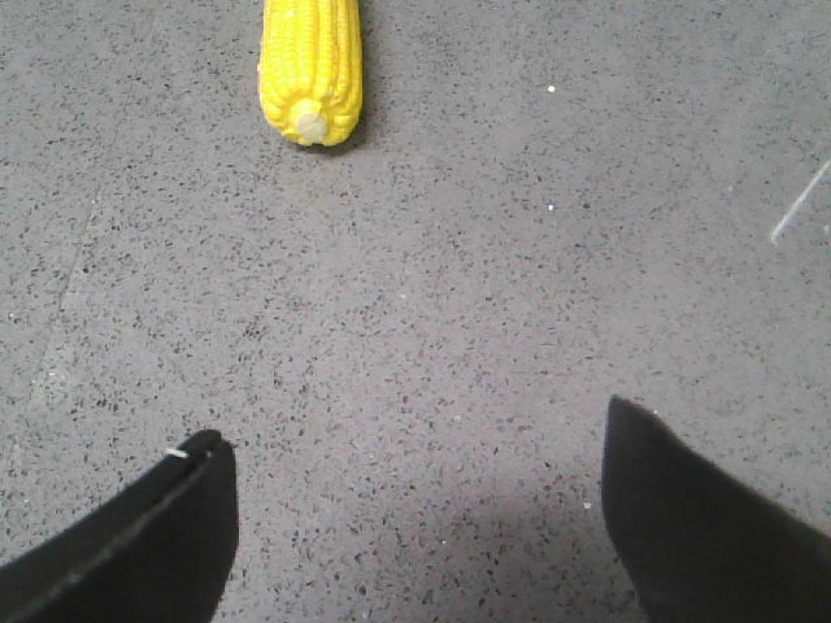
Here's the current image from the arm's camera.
Distance from the claw tips to the corn is estimated at 236 millimeters.
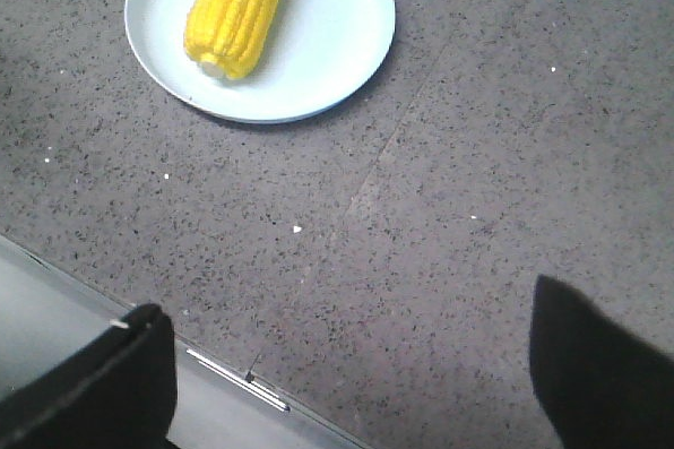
Distance from the claw tips to the plate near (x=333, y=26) is estimated at 327 millimeters.
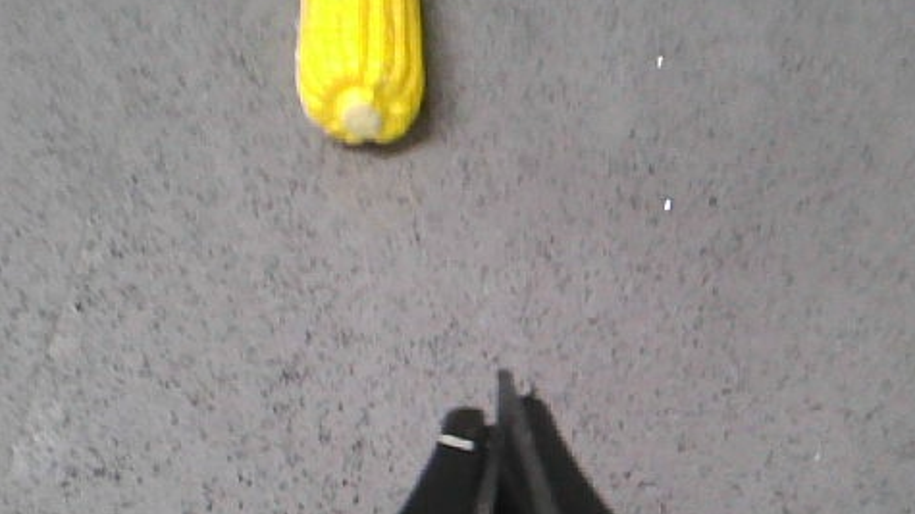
Distance from the claw tips to the corn is estimated at 273 millimeters.
